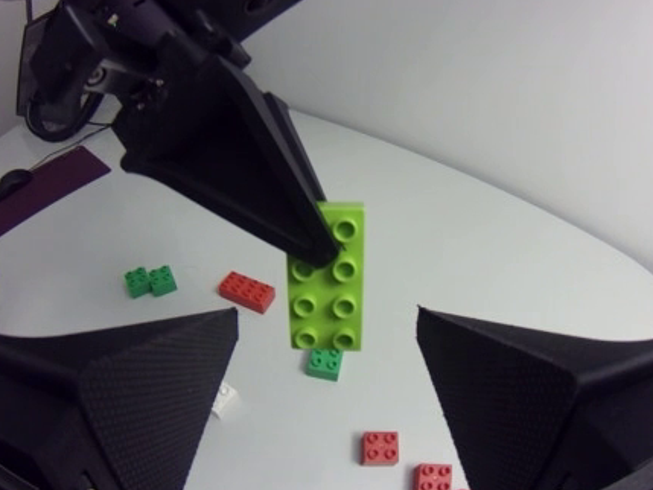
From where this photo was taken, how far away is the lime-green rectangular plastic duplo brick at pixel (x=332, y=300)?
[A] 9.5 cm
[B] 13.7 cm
B
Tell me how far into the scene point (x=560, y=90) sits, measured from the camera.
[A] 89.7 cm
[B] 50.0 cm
B
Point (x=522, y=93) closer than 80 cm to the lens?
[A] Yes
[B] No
A
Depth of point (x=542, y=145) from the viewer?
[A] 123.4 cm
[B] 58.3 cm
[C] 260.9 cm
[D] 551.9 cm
B
